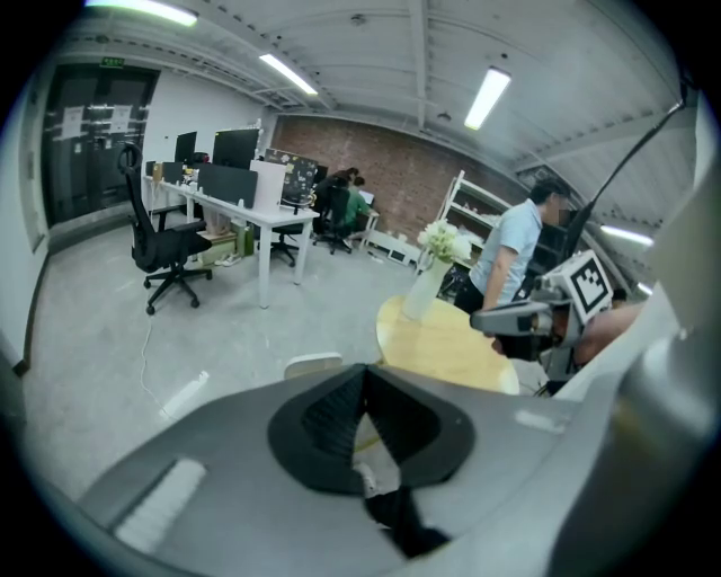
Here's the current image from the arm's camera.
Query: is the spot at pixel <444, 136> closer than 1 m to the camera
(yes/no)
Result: No.
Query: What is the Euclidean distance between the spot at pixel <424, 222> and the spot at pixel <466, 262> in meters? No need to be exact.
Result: Around 1.2 m.
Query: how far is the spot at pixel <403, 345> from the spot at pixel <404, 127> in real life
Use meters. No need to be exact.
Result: Approximately 4.0 m.
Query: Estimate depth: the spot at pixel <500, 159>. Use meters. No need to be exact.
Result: Approximately 2.4 m.
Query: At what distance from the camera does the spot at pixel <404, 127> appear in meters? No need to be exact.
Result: I'd estimate 2.7 m.
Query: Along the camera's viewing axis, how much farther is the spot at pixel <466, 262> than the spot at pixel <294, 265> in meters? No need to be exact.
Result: Estimated 0.8 m.
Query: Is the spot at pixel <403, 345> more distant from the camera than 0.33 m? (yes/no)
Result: Yes.
